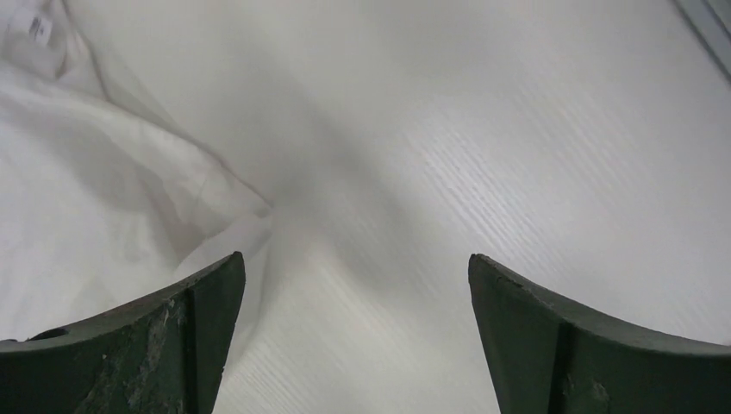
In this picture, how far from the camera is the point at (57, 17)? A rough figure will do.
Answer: approximately 0.21 m
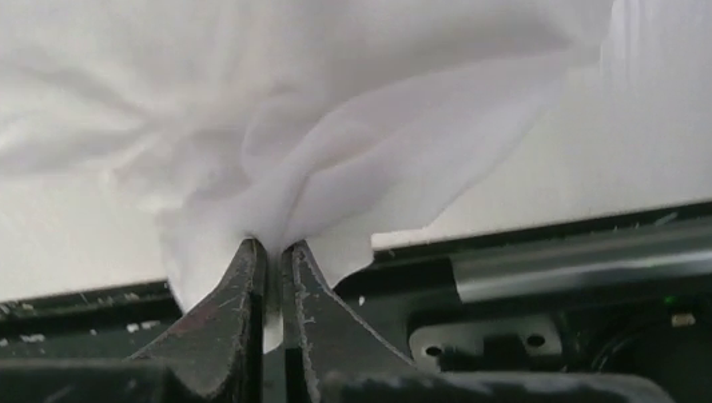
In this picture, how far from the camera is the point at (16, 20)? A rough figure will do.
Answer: approximately 0.19 m
